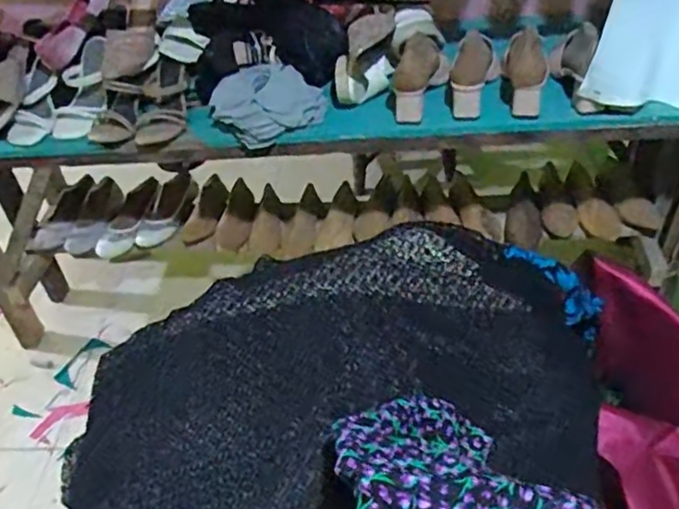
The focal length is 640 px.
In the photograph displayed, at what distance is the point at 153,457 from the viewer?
0.750m

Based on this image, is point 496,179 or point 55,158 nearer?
point 55,158

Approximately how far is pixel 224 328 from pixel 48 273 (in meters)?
1.107

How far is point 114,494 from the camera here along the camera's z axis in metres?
0.751

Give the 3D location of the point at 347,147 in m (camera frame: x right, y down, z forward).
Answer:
(0.015, -0.206, 1.226)

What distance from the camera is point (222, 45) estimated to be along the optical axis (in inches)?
49.07

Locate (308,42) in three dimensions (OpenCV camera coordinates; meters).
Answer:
(-0.063, -0.432, 1.300)

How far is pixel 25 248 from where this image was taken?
1515mm

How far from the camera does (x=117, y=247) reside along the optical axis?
5.148 feet

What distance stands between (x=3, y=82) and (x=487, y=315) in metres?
1.047

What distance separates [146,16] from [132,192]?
477 mm

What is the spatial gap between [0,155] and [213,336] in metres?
0.738

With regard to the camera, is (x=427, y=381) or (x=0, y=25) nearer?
(x=427, y=381)

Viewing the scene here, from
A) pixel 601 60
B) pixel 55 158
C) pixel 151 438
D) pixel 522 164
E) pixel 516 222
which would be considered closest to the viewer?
pixel 151 438

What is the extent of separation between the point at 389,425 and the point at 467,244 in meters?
0.371

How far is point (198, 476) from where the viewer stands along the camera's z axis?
0.705 metres

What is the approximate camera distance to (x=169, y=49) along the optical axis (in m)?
1.267

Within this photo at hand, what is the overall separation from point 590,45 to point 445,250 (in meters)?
0.470

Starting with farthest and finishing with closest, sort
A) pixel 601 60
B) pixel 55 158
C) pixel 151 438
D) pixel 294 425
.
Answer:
pixel 55 158
pixel 601 60
pixel 151 438
pixel 294 425

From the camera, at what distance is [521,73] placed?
108.0cm

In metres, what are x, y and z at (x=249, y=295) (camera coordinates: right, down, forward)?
(-0.118, 0.053, 0.829)

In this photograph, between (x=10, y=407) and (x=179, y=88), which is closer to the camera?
(x=179, y=88)

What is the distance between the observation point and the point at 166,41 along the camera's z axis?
4.171 feet
